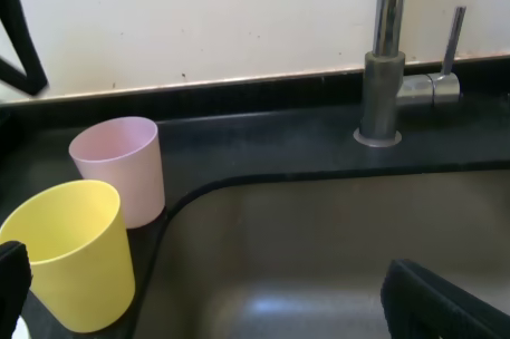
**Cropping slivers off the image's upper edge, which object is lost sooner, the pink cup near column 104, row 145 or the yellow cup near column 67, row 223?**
the pink cup

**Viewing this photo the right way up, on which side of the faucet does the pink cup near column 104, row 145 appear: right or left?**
left

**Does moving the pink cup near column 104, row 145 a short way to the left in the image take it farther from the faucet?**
yes

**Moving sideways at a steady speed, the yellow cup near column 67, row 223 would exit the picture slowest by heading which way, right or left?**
right

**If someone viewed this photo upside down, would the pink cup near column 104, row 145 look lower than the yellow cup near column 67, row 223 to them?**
yes

